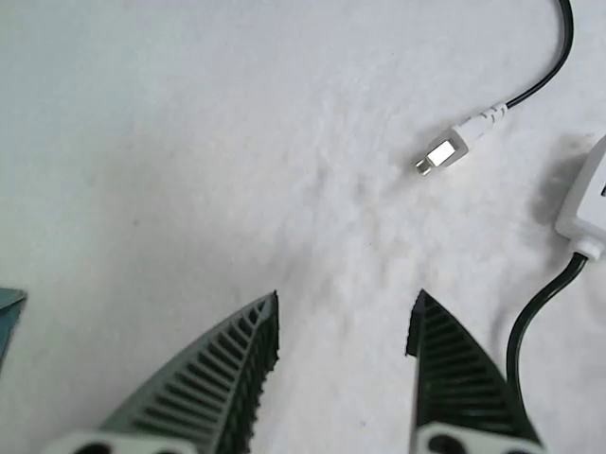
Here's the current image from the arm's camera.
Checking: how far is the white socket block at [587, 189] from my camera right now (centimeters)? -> 15.8 cm
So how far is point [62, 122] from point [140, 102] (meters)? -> 0.039 m
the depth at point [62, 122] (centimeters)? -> 20.6 cm
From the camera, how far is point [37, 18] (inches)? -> 8.8 in
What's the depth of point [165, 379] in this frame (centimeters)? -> 9.1 cm
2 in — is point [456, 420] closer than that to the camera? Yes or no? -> No
